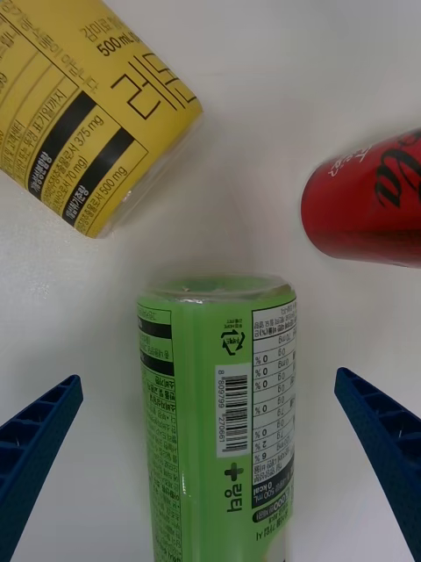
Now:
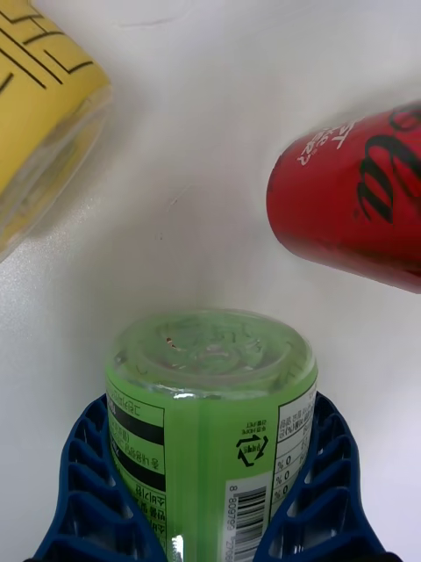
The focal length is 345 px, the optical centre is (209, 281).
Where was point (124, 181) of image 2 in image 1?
[192, 186]
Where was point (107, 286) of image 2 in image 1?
[172, 268]
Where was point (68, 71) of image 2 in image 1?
[188, 101]
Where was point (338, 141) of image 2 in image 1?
[360, 157]
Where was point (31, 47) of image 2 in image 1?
[168, 87]
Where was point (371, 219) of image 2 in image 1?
[385, 207]
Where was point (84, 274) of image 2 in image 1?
[156, 257]
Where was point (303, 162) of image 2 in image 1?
[333, 174]
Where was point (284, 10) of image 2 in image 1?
[318, 65]
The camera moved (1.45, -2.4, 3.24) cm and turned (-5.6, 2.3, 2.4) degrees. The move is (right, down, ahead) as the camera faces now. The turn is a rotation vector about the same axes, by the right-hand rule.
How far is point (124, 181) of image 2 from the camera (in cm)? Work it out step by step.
Match in image 1: (192, 186)
Lens distortion: small
Corrected for the turn = (192, 186) rotated by (5.6, -2.3, -2.4) degrees = (172, 149)
Parallax in x = 172 − 124 = 48 px
Pixels from centre = 172 − 209 = -37 px
Depth = (focal length × move right − pixels from centre × move ahead) / parallax = (345 × 1.45 − (-37) × 3.24) / 48 = (500.25 − (-119.88)) / 48 = 620.13 / 48 = 12.9 cm
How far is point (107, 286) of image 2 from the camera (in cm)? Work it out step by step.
Match in image 1: (172, 268)
Lens distortion: small
Corrected for the turn = (172, 268) rotated by (5.6, -2.3, -2.4) degrees = (156, 236)
Parallax in y = 236 − 286 = -50 px
Pixels from centre = 236 − 281 = -45 px
Depth = (focal length × move down − pixels from centre × move ahead) / parallax = (345 × (-2.4) − (-45) × 3.24) / (-50) = (-828 − (-145.8)) / (-50) = -682.2 / (-50) = 13.6 cm
